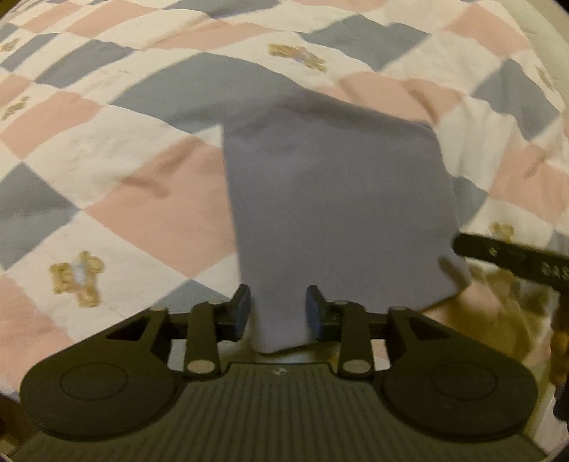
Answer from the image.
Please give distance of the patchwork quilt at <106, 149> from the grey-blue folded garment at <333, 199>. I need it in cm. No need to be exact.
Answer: about 22 cm
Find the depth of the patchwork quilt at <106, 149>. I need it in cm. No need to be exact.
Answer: about 21 cm
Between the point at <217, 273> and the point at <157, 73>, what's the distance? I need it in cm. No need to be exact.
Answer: about 25 cm
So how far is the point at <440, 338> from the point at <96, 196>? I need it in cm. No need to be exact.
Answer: about 27 cm
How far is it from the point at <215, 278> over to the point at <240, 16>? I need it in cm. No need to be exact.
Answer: about 39 cm
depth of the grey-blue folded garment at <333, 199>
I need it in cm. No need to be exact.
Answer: about 19 cm
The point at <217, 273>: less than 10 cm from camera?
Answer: no
